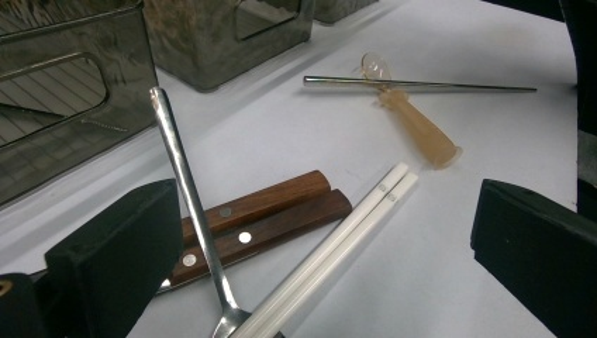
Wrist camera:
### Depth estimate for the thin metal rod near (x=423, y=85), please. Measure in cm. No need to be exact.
The estimated depth of the thin metal rod near (x=423, y=85) from the camera is 27 centimeters.

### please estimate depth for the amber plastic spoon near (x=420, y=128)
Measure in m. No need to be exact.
From where the picture was taken, the amber plastic spoon near (x=420, y=128) is about 0.22 meters away.

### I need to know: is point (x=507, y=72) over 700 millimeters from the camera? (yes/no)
No.

